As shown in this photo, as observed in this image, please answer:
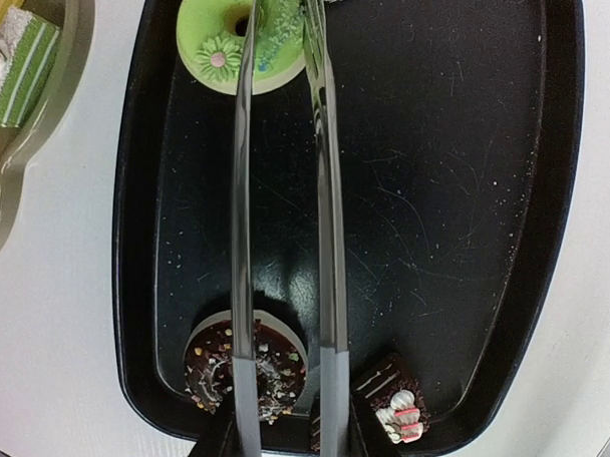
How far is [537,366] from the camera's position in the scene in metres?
0.206

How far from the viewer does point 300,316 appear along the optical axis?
0.189 metres

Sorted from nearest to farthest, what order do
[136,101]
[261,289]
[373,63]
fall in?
[136,101] → [373,63] → [261,289]

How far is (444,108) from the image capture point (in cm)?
16.9

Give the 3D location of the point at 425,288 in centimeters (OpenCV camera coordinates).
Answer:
(7.0, 3.4, 18.9)

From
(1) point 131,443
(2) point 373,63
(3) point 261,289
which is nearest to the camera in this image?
(2) point 373,63

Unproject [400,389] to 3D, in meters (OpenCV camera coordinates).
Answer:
(0.051, 0.085, 0.165)

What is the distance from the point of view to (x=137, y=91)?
142 millimetres

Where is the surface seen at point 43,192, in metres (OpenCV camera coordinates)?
(-0.162, -0.023, 0.171)

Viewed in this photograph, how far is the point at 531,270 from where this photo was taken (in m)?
0.175

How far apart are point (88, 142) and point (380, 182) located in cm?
16.5

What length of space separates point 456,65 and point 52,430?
40.8 cm

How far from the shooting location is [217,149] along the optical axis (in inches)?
6.69

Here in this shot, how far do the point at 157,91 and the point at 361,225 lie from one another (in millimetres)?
127

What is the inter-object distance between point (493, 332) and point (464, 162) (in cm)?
11.1

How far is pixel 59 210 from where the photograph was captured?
0.568ft

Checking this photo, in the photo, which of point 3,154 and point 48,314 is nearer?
point 3,154

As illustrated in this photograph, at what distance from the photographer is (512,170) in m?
0.177

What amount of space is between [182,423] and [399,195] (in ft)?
0.622

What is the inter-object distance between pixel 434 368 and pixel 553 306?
0.098m

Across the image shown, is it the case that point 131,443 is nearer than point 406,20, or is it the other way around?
point 406,20

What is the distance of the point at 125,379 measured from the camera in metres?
0.169
